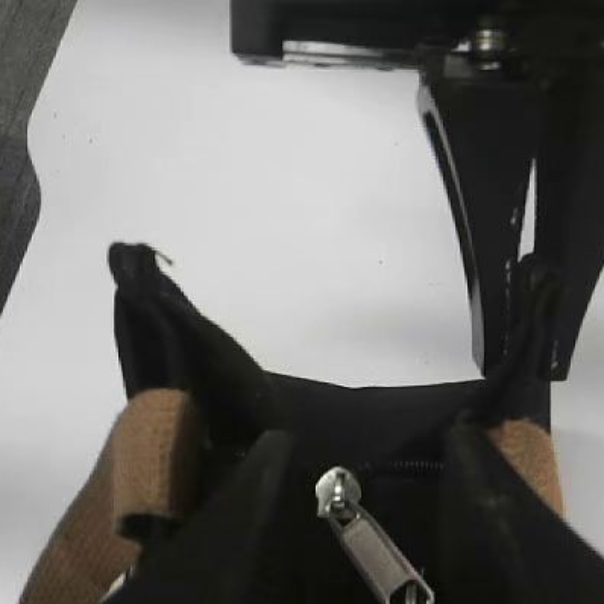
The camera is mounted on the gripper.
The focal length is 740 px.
Fingertips to the bag at (261, 501), what's the distance? In m, please. Leave out the unit.

0.032

